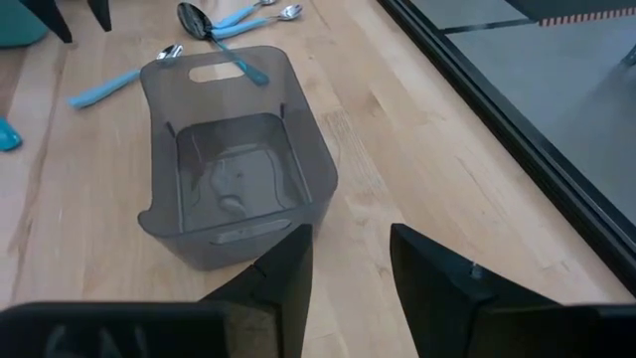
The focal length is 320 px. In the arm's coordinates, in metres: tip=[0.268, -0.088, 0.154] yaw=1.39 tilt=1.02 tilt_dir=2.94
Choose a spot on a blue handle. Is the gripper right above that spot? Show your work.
Blue handle: at (95, 93)
Going straight down, the gripper lands at: (326, 342)
Error right in the picture ≈ -0.270 m
Error up in the picture ≈ 0.259 m
Picture right, in the arm's axes = (cos(yaw), sin(yaw)) = (cos(1.39), sin(1.39)) = (0.180, 0.984)
Picture up, in the arm's axes = (-sin(yaw), cos(yaw)) = (-0.984, 0.180)
Move = error right · picture right + error up · picture up = -0.270 · (0.180, 0.984) + 0.259 · (-0.984, 0.180) = (-0.303, -0.219) m
New position = tip + move = (0.268, -0.088) + (-0.303, -0.219) = (-0.035, -0.307) m
Length of the move = √((-0.303)² + (-0.219)²) = 0.374 m
Lined up (within 0.02 m)? 0.374 ≥ 0.02, so no
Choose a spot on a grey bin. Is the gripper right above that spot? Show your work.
Grey bin: at (245, 175)
Going straight down, the gripper lands at: (326, 342)
Error right in the picture ≈ -0.081 m
Error up in the picture ≈ 0.154 m
Picture right, in the arm's axes = (cos(yaw), sin(yaw)) = (cos(1.39), sin(1.39)) = (0.180, 0.984)
Picture up, in the arm's axes = (-sin(yaw), cos(yaw)) = (-0.984, 0.180)
Move = error right · picture right + error up · picture up = -0.081 · (0.180, 0.984) + 0.154 · (-0.984, 0.180) = (-0.166, -0.052) m
New position = tip + move = (0.268, -0.088) + (-0.166, -0.052) = (0.102, -0.140) m
Length of the move = √((-0.166)² + (-0.052)²) = 0.174 m
Lined up (within 0.02 m)? 0.174 ≥ 0.02, so no
